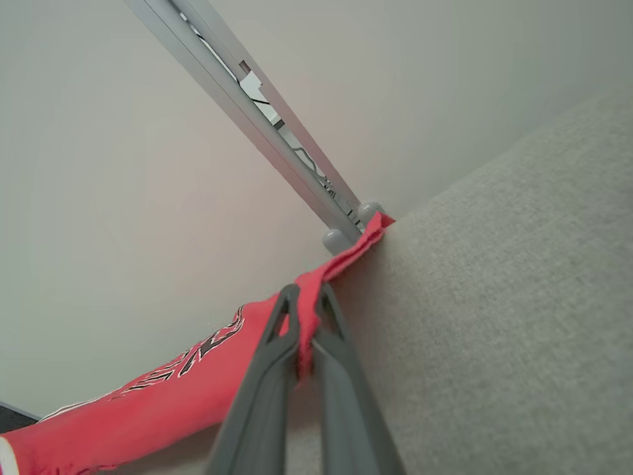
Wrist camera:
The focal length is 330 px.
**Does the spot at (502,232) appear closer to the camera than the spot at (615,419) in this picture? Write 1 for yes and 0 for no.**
0

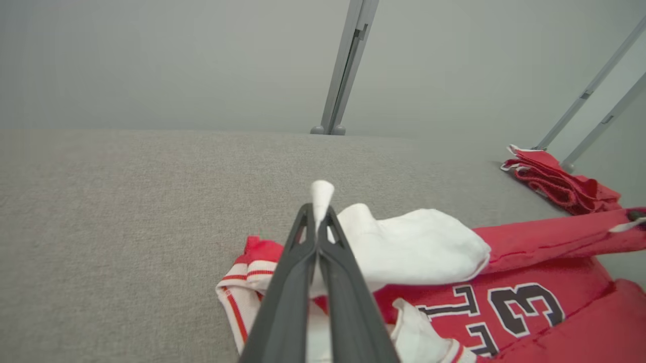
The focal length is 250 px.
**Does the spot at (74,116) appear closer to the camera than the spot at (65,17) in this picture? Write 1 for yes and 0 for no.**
0

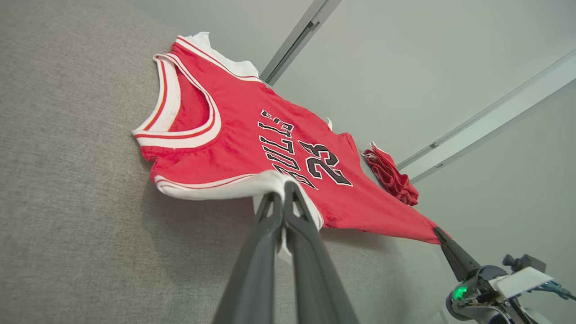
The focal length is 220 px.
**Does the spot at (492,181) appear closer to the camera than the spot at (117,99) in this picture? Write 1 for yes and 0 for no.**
0

